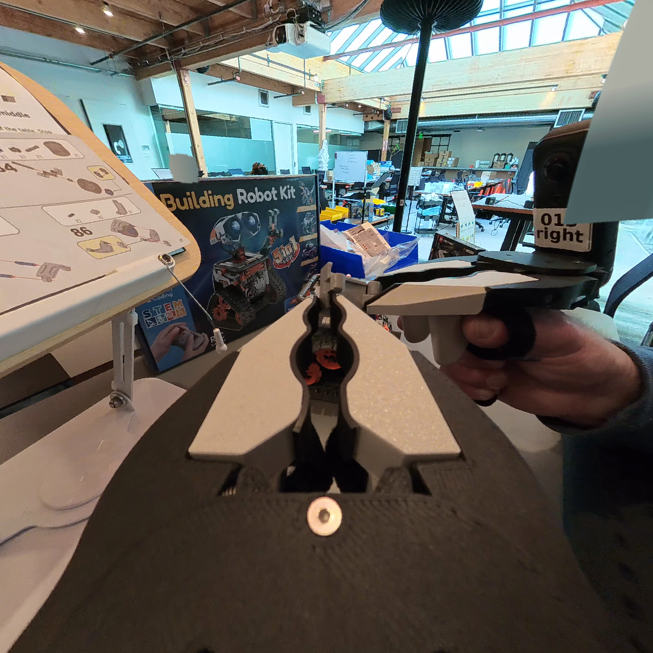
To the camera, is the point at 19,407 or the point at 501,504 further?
the point at 19,407

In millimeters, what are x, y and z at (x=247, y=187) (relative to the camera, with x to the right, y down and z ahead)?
(-108, -188, 371)

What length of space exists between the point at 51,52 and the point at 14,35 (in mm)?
441

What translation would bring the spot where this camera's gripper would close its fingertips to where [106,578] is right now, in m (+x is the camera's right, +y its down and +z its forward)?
(-0.034, 0.054, -0.109)

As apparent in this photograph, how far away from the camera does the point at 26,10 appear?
3.55m

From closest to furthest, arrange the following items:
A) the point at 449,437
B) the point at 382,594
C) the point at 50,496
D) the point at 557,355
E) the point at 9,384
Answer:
the point at 382,594, the point at 449,437, the point at 557,355, the point at 50,496, the point at 9,384

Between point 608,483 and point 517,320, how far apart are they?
19.9 cm

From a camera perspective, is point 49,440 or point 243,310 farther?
point 243,310

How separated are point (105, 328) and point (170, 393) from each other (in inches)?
9.23

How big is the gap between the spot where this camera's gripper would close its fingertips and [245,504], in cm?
11.3

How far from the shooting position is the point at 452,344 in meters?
0.18

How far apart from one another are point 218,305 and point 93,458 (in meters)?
0.22

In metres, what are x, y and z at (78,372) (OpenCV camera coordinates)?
(-0.332, 0.062, 0.366)

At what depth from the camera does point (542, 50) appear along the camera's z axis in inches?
172.43

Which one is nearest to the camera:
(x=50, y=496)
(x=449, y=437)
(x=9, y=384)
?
(x=449, y=437)

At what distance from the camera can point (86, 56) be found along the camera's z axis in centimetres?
490.5

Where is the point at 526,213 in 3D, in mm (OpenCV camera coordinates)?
(1586, -899, 2171)

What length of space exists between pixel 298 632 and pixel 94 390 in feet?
1.36

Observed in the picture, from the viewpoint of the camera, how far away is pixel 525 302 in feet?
0.50

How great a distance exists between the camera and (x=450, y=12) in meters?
1.11

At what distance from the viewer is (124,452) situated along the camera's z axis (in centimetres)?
25.9

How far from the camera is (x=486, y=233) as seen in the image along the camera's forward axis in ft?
13.87

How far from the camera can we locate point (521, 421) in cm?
31.1

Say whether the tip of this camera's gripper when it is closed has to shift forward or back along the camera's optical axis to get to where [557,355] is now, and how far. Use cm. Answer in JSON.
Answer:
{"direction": "forward", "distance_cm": 3.0}

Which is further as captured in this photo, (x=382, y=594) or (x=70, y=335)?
(x=70, y=335)

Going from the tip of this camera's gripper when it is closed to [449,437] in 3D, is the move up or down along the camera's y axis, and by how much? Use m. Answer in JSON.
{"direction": "down", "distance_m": 0.043}

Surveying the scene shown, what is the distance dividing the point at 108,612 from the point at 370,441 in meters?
0.05
